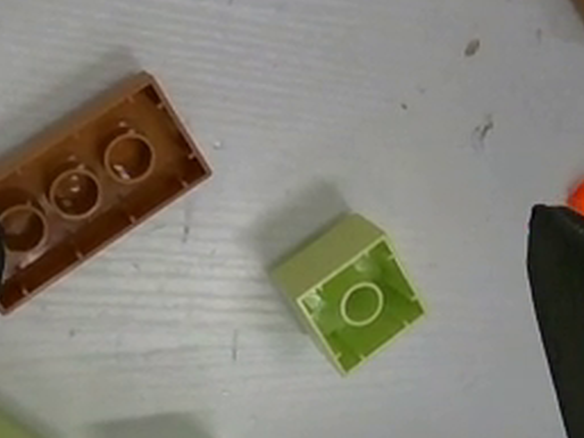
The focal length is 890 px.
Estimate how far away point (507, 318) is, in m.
0.30
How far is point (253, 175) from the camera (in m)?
0.25
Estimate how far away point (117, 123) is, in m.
0.23
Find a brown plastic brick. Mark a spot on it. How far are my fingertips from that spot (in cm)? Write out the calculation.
Where the fingertips would meet: pixel (257, 225), depth ≈ 14.9 cm
Brown plastic brick: pixel (121, 159), depth ≈ 23.0 cm
Ahead = object depth − fingertip depth = 23.0 − 14.9 = 8.1 cm
Right of the fingertips ≈ -3.8 cm
Down from the fingertips ≈ -0.8 cm
Distance = √(ahead² + right² + down²) = √(8.1² + (-3.8)² + (-0.8)²) = 9.0 cm
